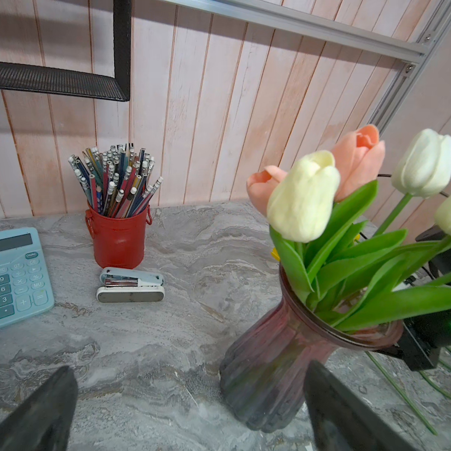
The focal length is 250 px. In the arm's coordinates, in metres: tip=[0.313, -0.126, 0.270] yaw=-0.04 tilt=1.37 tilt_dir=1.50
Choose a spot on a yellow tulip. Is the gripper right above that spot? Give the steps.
Yellow tulip: at (303, 196)
Going straight down, the gripper lands: below the image
Offset right in the image ≈ 0.051 m
Offset up in the image ≈ 0.065 m
Image right, in the arm's axes = (cos(yaw), sin(yaw)) = (cos(-0.04), sin(-0.04)) = (0.999, -0.040)
Image up, in the arm's axes = (-sin(yaw), cos(yaw)) = (0.040, 0.999)
Move = offset right × image right + offset up × image up = 0.051 × (0.999, -0.040) + 0.065 × (0.040, 0.999) = (0.054, 0.063) m
New position = tip + move = (0.313, -0.126) + (0.054, 0.063) = (0.367, -0.063) m
Length of the move = √(0.054² + 0.063²) = 0.083 m
Lined up (within 0.02 m)? 0.083 ≥ 0.02, so no
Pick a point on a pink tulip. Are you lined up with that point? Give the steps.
Pink tulip: at (358, 151)
Going straight down, the gripper lands: below the image
Offset right in the image ≈ 0.086 m
Offset up in the image ≈ 0.093 m
Image right, in the arm's axes = (cos(yaw), sin(yaw)) = (cos(-0.04), sin(-0.04)) = (0.999, -0.040)
Image up, in the arm's axes = (-sin(yaw), cos(yaw)) = (0.040, 0.999)
Move = offset right × image right + offset up × image up = 0.086 × (0.999, -0.040) + 0.093 × (0.040, 0.999) = (0.090, 0.089) m
New position = tip + move = (0.313, -0.126) + (0.090, 0.089) = (0.403, -0.037) m
Length of the move = √(0.090² + 0.089²) = 0.127 m
Lined up (within 0.02 m)? 0.127 ≥ 0.02, so no
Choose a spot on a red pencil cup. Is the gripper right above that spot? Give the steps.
Red pencil cup: at (118, 235)
Going straight down, the gripper lands: below the image
Offset right in the image ≈ -0.087 m
Offset up in the image ≈ 0.259 m
Image right, in the arm's axes = (cos(yaw), sin(yaw)) = (cos(-0.04), sin(-0.04)) = (0.999, -0.040)
Image up, in the arm's axes = (-sin(yaw), cos(yaw)) = (0.040, 0.999)
Move = offset right × image right + offset up × image up = -0.087 × (0.999, -0.040) + 0.259 × (0.040, 0.999) = (-0.077, 0.262) m
New position = tip + move = (0.313, -0.126) + (-0.077, 0.262) = (0.236, 0.136) m
Length of the move = √((-0.077)² + 0.262²) = 0.273 m
Lined up (within 0.02 m)? 0.273 ≥ 0.02, so no
